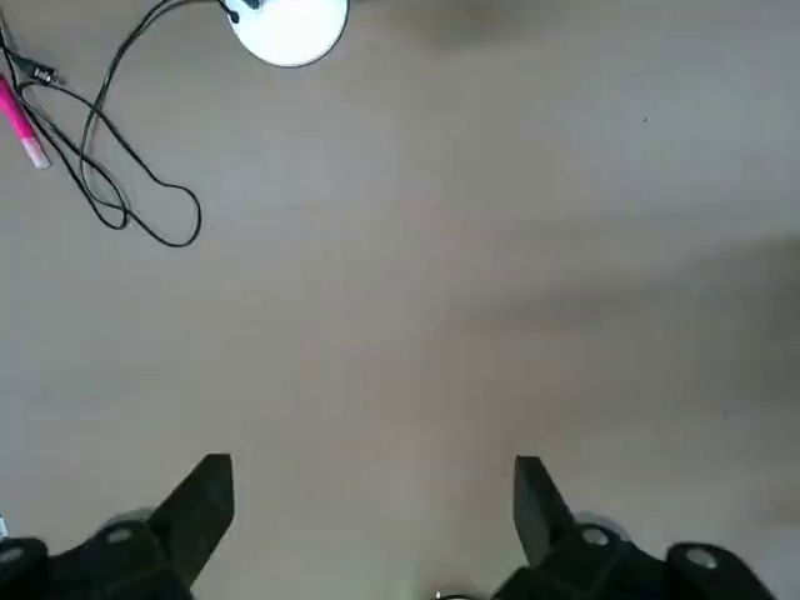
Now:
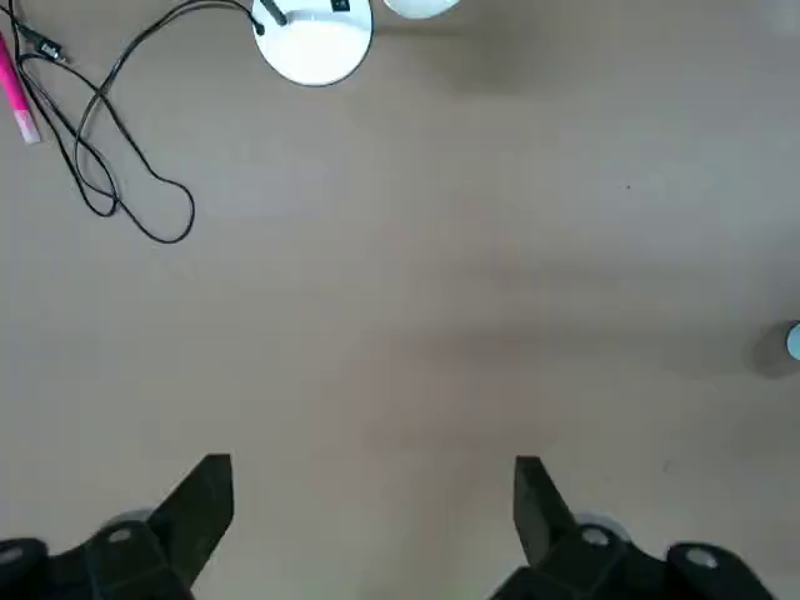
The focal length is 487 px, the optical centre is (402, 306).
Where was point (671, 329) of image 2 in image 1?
[713, 270]
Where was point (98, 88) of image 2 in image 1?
[92, 104]
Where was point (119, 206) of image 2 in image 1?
[129, 217]
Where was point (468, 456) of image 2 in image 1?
[506, 428]
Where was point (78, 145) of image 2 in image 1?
[82, 163]
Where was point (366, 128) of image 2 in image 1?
[357, 101]
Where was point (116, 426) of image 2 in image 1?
[159, 430]
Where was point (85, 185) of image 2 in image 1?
[95, 201]
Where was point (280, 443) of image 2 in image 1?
[315, 431]
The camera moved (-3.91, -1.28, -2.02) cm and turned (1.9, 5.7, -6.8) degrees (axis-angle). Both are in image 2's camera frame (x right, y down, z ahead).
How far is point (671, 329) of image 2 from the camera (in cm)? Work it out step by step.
In image 1: (713, 270)
Lens distortion: small
With the camera's turn undone = (713, 270) rotated by (-1.9, -5.7, 6.8) degrees = (650, 320)
Disparity in x = 650 − 671 = -21 px
Pixels from centre = 650 − 402 = 248 px
Depth = (focal length × move right − pixels from centre × move ahead) / disparity = (487 × (-3.91) − 248 × (-2.02)) / (-21) = (-1904.17 − (-500.96)) / (-21) = -1403.21 / (-21) = 66.8 cm
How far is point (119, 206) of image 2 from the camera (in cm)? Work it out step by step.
In image 1: (129, 217)
Lens distortion: small
With the camera's turn undone = (129, 217) rotated by (-1.9, -5.7, 6.8) degrees = (76, 192)
Disparity in x = 76 − 119 = -43 px
Pixels from centre = 76 − 402 = -326 px
Depth = (focal length × move right − pixels from centre × move ahead) / disparity = (487 × (-3.91) − (-326) × (-2.02)) / (-43) = (-1904.17 − 658.52) / (-43) = -2562.69 / (-43) = 59.6 cm
